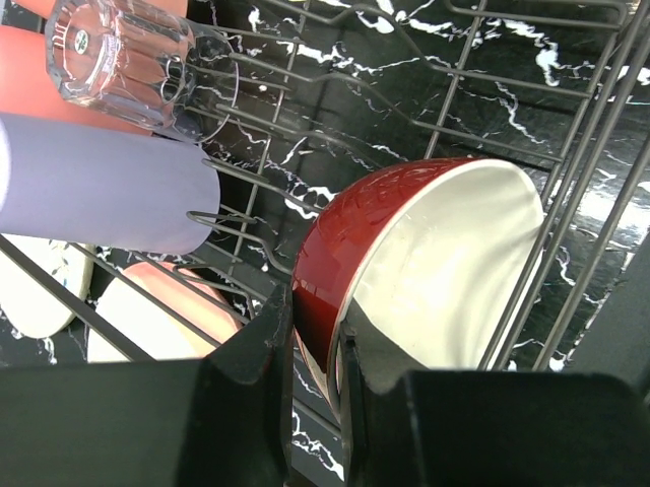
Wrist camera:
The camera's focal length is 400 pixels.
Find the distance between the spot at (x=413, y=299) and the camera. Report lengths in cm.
18.0 cm

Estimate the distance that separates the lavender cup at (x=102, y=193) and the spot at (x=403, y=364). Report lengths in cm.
19.2 cm

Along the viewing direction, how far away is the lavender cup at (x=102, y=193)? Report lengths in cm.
20.7 cm

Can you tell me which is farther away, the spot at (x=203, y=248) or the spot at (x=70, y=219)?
The spot at (x=203, y=248)

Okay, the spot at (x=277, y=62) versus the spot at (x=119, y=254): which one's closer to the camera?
The spot at (x=277, y=62)

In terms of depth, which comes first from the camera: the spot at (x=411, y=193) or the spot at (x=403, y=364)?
The spot at (x=403, y=364)

